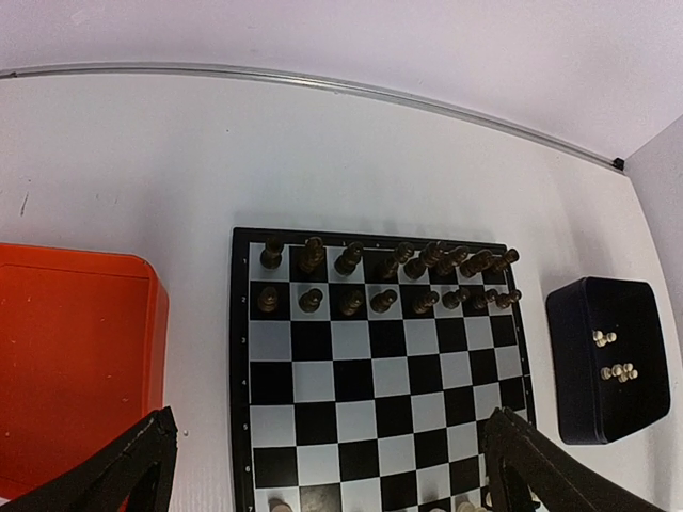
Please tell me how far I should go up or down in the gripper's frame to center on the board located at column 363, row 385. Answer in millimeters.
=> 123mm down
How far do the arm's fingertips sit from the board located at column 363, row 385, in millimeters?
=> 185mm
